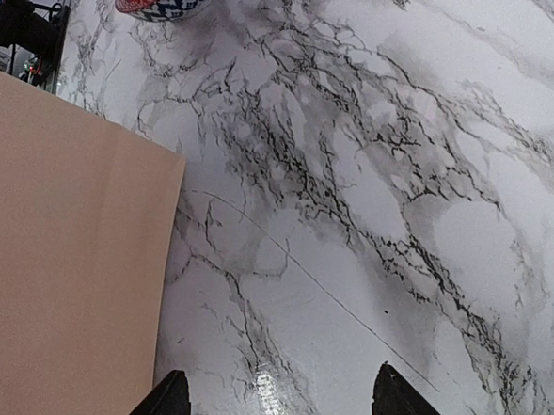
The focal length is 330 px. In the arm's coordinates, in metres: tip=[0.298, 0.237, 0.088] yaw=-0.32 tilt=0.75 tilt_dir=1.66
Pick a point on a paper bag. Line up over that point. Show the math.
Paper bag: pixel (82, 193)
Where the gripper would land: (332, 349)
Gap right in the picture ≈ -0.108 m
Gap up in the picture ≈ 0.079 m
Picture right, in the arm's axes = (cos(yaw), sin(yaw)) = (cos(-0.32), sin(-0.32)) = (0.949, -0.315)
Picture up, in the arm's axes = (-sin(yaw), cos(yaw)) = (0.315, 0.949)
Move = gap right × picture right + gap up × picture up = -0.108 × (0.949, -0.315) + 0.079 × (0.315, 0.949) = (-0.078, 0.109) m
New position = tip + move = (0.298, 0.237) + (-0.078, 0.109) = (0.220, 0.346) m
Distance to move = √((-0.078)² + 0.109²) = 0.134 m
Already lined up (within 0.02 m)? 0.134 ≥ 0.02, so no
